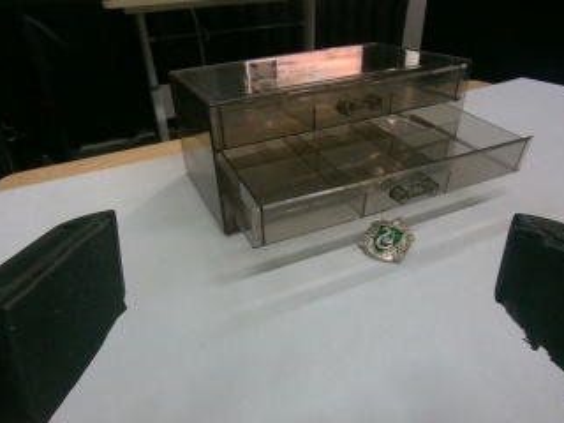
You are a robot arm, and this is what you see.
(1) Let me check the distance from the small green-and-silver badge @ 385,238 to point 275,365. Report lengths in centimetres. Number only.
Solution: 12.6
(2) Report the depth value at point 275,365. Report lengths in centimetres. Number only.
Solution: 20.7
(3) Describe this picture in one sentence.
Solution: A see-through, smoky-coloured box with its lower drawer pulled open sits on a white surface, with a small green-and-silver badge in front of it and dark gripper fingers at both sides.
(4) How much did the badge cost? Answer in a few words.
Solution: Can't tell from the photo.
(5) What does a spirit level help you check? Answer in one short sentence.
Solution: It shows whether a surface is level or upright.
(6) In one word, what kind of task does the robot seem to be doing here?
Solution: Storing
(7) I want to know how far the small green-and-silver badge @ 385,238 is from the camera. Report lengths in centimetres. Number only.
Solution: 28.1
